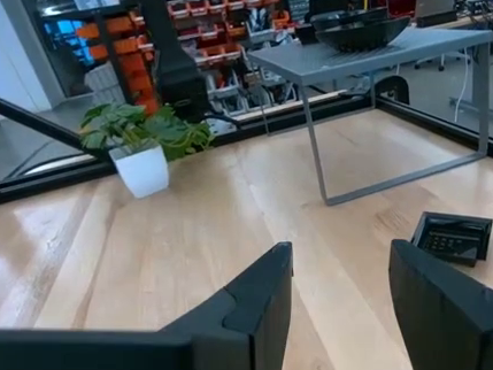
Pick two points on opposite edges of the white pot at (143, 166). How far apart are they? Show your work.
True size ≈ 6.4 cm
Edges: (121, 176), (165, 159)
Size in the image = √((165 - 121)² + (176 - 159)²) = 47 px
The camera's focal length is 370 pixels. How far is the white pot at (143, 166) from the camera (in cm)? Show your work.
Depth = focal length · true size / size in the image = 370 · 6.4 / 47 = 50.4 cm
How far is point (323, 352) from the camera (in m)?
0.263
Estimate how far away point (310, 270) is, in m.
0.345
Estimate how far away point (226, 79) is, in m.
2.253
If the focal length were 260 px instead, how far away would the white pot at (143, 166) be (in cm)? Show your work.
Depth = focal length · true size / size in the image = 260 · 6.4 / 47 = 35.4 cm
